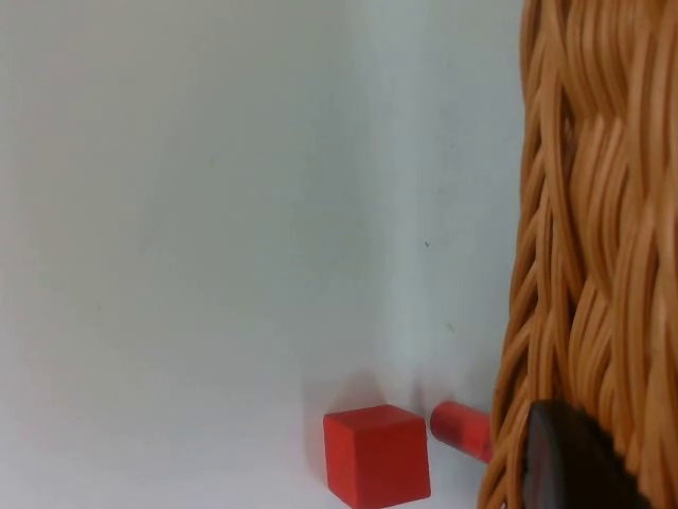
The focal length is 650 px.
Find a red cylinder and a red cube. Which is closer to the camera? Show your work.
Red cylinder: at (460, 426), depth ~ 42.1 cm
Red cube: at (375, 445), depth ~ 38.2 cm
Comparison: 38.2 < 42.1
Closer to the camera: red cube
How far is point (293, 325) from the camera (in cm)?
41.8
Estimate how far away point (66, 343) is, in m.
0.366
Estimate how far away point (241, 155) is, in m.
0.408
